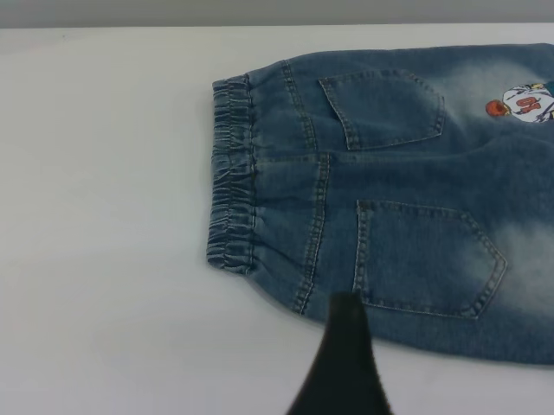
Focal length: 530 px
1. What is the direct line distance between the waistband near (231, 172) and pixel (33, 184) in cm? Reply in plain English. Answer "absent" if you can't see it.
I get 20.0 cm.
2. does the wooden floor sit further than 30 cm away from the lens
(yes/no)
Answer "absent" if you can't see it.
absent
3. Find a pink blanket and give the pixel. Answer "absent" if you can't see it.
absent
